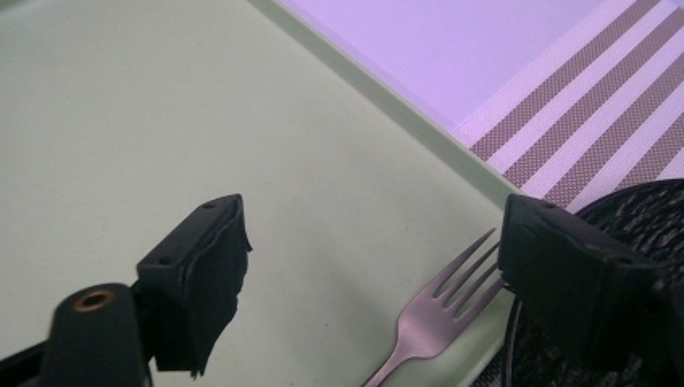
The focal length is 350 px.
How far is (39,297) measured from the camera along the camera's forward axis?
16.6cm

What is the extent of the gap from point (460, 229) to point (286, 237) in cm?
8.9

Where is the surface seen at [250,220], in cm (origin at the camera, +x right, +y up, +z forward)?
(-4.7, -1.4, 18.4)

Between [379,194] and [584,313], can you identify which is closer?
[584,313]

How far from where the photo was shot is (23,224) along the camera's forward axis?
184 mm

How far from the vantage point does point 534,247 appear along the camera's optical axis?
0.267ft

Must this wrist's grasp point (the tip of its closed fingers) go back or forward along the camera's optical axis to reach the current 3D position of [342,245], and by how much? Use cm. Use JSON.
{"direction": "forward", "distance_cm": 6.4}

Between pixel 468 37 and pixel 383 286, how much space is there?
18.9 centimetres

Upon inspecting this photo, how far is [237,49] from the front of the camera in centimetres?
24.4

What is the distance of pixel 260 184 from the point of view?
0.19m

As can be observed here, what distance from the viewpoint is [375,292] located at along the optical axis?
0.17 m

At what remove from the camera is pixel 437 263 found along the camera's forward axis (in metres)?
0.17

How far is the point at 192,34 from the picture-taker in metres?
0.25

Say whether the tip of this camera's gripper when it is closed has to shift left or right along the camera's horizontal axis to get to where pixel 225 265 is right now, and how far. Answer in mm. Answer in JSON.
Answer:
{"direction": "left", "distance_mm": 35}

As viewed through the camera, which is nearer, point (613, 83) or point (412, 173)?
point (412, 173)

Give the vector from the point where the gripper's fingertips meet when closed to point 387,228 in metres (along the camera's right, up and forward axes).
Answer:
(0.015, -0.011, 0.067)

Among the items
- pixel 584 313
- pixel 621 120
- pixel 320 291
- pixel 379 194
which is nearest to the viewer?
pixel 584 313

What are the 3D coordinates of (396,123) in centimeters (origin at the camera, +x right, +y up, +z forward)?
(3.2, 4.2, 20.9)

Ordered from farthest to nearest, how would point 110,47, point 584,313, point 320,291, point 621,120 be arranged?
1. point 110,47
2. point 621,120
3. point 320,291
4. point 584,313

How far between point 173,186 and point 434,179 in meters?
0.14

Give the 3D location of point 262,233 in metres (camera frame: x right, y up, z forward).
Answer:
(-0.041, -0.020, 0.180)

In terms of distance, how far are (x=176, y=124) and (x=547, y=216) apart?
0.20 metres

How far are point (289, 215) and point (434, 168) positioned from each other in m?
0.08

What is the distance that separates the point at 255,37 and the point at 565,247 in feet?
0.79

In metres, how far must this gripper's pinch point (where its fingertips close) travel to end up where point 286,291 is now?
0.08

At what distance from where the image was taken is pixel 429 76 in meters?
0.23
